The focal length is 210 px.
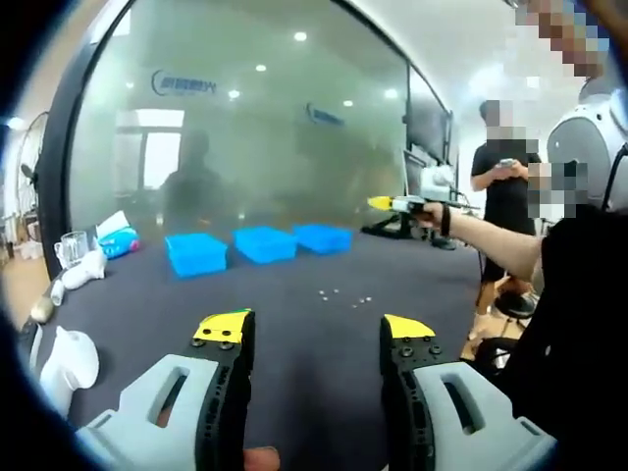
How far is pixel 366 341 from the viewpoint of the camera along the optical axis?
22.2 cm

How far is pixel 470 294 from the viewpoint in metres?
0.32

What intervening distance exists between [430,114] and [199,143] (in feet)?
3.44

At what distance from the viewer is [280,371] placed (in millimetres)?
168

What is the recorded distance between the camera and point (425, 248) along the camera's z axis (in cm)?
68.0

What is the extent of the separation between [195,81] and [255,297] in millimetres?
693

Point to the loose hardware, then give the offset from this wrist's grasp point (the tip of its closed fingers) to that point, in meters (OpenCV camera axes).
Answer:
(336,290), offset (0.030, 0.061, 0.233)

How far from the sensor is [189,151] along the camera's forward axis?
0.53 m

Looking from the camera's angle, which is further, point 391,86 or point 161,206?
point 391,86

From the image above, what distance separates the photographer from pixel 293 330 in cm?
24.1

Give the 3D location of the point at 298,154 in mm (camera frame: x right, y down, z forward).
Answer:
(-90, -302, 819)

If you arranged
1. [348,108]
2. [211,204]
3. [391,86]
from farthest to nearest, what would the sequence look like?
[391,86]
[348,108]
[211,204]

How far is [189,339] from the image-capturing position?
186 millimetres

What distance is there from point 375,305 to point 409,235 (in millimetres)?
629

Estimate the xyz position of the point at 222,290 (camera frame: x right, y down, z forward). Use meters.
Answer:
(-0.169, 0.108, 0.319)

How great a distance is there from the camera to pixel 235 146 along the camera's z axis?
636mm

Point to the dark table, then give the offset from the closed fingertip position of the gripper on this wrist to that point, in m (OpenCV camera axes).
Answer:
[294,324], offset (-0.032, 0.077, 0.130)

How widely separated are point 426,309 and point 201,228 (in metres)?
0.66

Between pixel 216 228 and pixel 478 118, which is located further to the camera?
pixel 478 118
